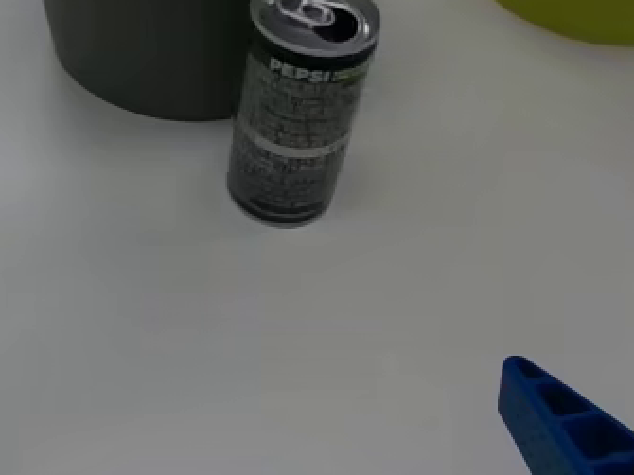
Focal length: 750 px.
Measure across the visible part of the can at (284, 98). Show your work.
Actual size ≈ 4.8 cm
Endpoints: (242, 93), (357, 108)
Apparent size = √((357 - 242)² + (108 - 93)²) = 116 px
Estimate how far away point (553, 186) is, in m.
0.38
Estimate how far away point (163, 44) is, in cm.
35.7
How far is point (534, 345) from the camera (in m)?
0.32
